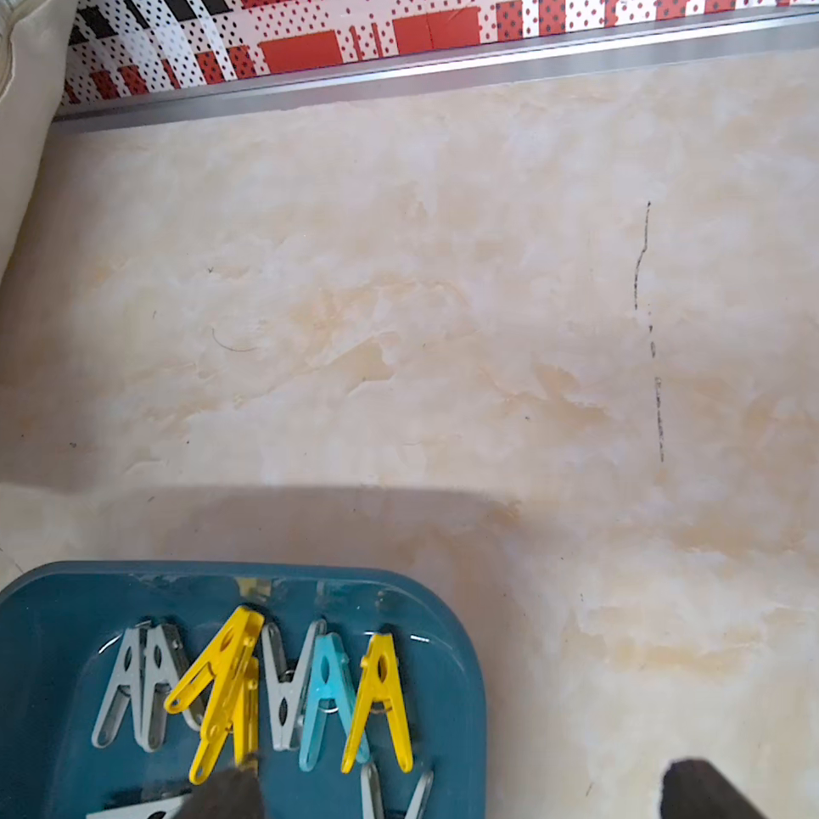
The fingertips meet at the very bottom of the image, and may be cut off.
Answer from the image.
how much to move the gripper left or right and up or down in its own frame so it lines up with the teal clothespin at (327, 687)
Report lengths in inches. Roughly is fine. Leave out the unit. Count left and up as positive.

[2, -4]

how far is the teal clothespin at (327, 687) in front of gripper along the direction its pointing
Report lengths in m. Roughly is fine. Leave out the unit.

0.14

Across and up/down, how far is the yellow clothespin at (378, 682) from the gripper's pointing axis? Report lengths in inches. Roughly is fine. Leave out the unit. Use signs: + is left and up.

[1, -4]

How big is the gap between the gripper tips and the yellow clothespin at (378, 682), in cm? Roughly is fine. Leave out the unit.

17

